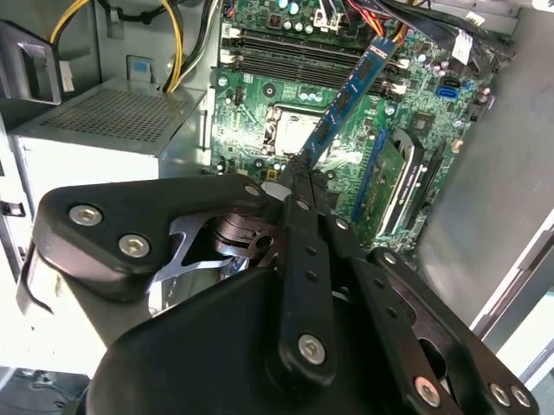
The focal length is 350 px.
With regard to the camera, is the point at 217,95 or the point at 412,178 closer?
the point at 412,178

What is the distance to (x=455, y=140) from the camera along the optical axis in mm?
330

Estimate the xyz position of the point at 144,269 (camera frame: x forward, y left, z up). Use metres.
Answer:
(0.070, 0.027, -0.013)

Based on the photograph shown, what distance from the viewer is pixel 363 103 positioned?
0.32 m

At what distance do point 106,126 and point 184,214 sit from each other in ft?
0.54

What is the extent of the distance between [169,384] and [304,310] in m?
0.03

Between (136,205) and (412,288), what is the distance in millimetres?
84

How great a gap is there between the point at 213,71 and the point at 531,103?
0.26 meters

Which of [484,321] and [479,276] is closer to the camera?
[484,321]

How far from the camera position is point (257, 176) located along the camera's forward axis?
1.183 ft

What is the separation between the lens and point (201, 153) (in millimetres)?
340

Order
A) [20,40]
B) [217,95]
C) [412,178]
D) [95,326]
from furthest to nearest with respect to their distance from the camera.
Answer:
[217,95]
[412,178]
[20,40]
[95,326]

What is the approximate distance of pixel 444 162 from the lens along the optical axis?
13.60 inches

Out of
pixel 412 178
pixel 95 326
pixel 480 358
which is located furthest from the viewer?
pixel 412 178

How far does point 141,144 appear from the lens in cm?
20.6

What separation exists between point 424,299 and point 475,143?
27.3cm

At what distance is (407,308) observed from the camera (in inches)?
4.12

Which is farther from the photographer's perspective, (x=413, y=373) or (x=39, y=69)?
(x=39, y=69)

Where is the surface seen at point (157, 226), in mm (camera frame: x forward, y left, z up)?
(81, 28, -5)

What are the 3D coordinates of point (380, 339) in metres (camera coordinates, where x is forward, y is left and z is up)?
(0.074, -0.023, -0.029)

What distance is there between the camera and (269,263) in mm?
97

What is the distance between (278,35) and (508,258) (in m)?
0.25

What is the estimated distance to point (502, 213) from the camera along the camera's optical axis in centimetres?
27.3
